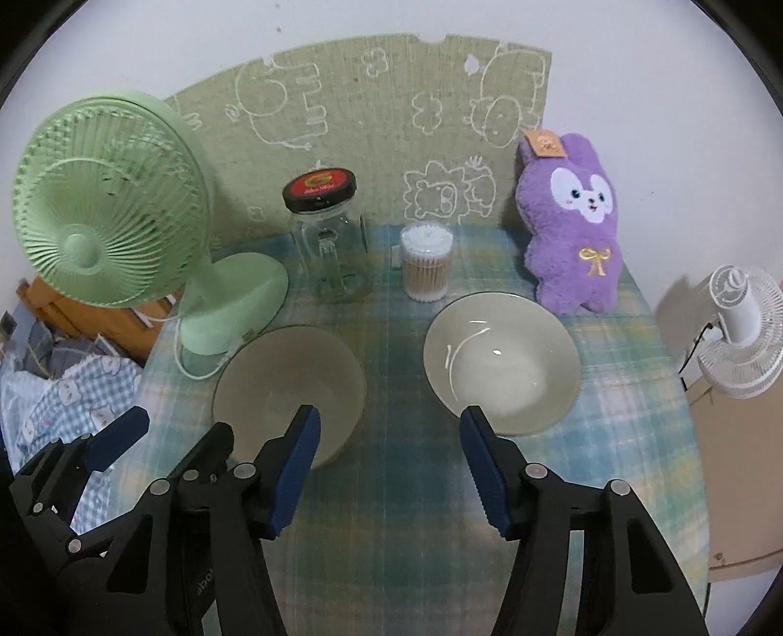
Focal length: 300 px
Q: Which of the two, the cotton swab tub near (x=426, y=262) or the purple plush rabbit, is wider in reality?
A: The purple plush rabbit.
Q: which way should the purple plush rabbit move sideways to be horizontally centered in the image? one word please.
A: Left.
Q: If the cotton swab tub near (x=426, y=262) stays put, which way does the purple plush rabbit go to reach it, right or left?
A: Left.
Q: To reach the glossy bowl near (x=502, y=362), which way would the black lid need to slide across the image, right or left?
A: Right.
